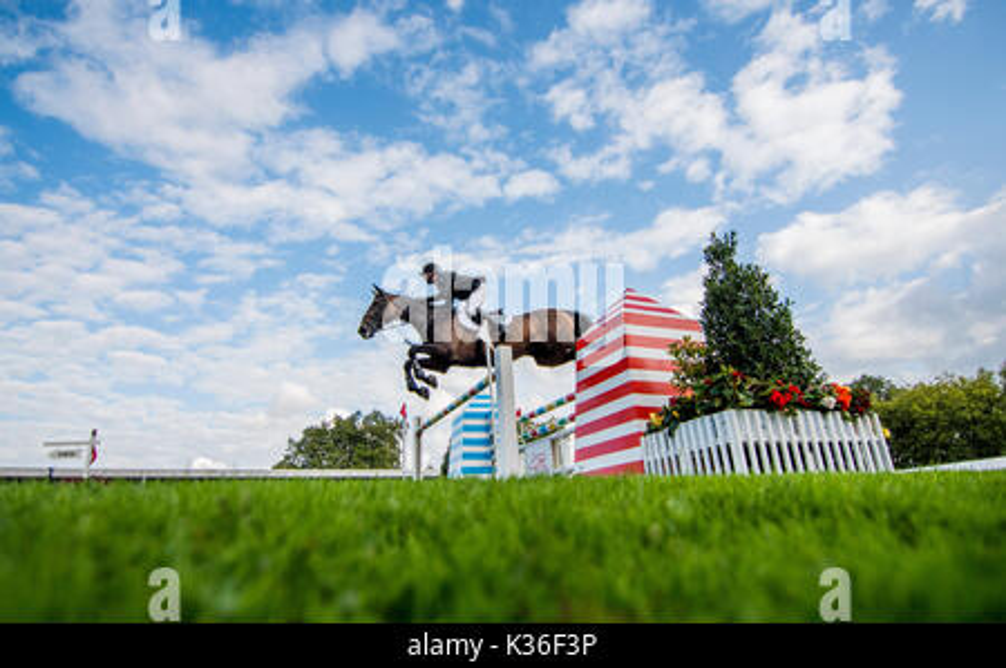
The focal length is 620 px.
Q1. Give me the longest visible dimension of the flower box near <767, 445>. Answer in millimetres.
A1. Around 1608 millimetres, longest side.

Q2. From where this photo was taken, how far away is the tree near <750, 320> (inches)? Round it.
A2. Depth: 180 inches.

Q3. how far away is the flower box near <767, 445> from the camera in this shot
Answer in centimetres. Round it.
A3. 409 centimetres.

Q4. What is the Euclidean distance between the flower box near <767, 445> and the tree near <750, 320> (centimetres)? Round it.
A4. Roughly 96 centimetres.

